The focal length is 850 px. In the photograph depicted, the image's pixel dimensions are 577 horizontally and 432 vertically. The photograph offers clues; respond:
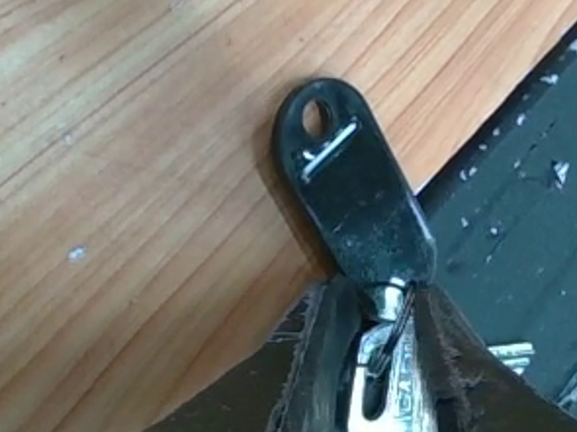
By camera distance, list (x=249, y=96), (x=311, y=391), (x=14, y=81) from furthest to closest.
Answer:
(x=249, y=96), (x=14, y=81), (x=311, y=391)

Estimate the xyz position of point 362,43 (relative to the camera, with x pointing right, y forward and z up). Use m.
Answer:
(0.013, 0.146, 0.030)

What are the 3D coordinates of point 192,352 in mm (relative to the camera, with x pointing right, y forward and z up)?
(-15, 138, -22)

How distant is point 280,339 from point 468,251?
66 millimetres

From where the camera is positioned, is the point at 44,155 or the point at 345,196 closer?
the point at 44,155

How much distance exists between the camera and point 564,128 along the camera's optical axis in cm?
17.9

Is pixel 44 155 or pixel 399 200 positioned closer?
pixel 44 155

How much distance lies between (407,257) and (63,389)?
0.064 m

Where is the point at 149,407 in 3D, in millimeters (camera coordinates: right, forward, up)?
(-21, 136, -30)

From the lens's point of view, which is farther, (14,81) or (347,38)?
(347,38)

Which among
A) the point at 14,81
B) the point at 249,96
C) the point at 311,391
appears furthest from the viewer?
the point at 249,96

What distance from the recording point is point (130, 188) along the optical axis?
0.128 metres

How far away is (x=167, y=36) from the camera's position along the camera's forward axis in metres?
0.126

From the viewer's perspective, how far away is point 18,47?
0.378 ft

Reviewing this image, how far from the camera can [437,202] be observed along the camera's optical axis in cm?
16.3

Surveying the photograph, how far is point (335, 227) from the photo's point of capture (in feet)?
0.480

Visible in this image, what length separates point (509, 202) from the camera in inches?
6.83

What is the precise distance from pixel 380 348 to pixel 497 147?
4.7 cm

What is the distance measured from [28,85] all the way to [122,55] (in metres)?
0.014

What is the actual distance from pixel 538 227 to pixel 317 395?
0.332 ft

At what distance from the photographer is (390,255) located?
0.506ft

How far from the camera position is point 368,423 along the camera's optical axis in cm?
15.9

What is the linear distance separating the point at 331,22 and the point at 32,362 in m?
0.071
